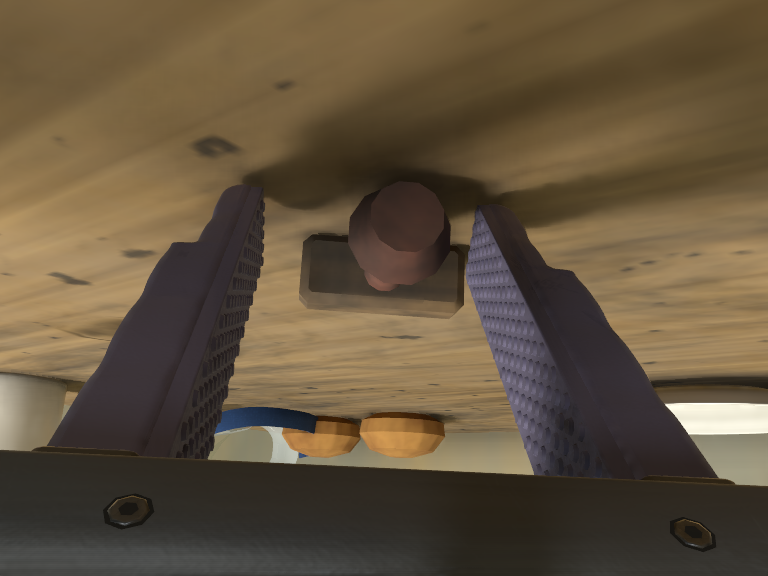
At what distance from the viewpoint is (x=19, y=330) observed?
421 mm

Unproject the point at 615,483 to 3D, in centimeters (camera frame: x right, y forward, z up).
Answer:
(2.7, 8.1, -2.3)

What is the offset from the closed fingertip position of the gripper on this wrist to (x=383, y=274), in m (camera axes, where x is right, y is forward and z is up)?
(0.005, -0.015, -0.012)

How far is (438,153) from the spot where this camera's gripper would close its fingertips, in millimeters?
38

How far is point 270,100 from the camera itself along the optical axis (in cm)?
16.0

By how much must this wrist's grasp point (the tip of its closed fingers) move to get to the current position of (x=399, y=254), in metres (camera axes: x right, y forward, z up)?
(0.009, -0.024, -0.007)

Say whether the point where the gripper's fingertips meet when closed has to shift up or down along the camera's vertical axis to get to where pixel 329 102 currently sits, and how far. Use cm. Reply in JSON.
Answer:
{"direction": "up", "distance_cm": 2.6}

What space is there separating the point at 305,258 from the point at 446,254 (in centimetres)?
5.9

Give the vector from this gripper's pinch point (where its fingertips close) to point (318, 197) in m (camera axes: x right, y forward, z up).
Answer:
(-0.015, 0.004, 0.011)

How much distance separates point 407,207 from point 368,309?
0.206 feet

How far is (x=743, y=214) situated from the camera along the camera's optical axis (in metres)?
0.209

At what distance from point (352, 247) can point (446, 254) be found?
0.087ft

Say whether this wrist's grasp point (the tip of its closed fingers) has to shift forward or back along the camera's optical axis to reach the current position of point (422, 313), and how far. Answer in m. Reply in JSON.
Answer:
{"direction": "forward", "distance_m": 0.034}

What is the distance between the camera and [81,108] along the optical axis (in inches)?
6.58

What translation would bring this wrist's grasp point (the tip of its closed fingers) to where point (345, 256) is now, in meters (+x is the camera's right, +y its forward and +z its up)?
(-0.008, 0.029, -0.005)

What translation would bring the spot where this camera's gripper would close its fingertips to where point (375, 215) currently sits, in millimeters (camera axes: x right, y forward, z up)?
(2, -24, 3)

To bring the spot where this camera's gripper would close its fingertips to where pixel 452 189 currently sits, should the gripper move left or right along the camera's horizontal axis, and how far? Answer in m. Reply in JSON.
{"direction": "right", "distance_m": 0.024}

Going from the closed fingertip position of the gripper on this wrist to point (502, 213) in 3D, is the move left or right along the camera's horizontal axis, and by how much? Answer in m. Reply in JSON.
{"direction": "right", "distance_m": 0.038}

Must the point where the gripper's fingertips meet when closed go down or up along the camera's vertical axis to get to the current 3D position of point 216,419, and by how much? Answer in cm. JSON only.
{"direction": "down", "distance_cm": 4.1}

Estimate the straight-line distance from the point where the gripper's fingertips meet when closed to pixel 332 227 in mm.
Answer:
30
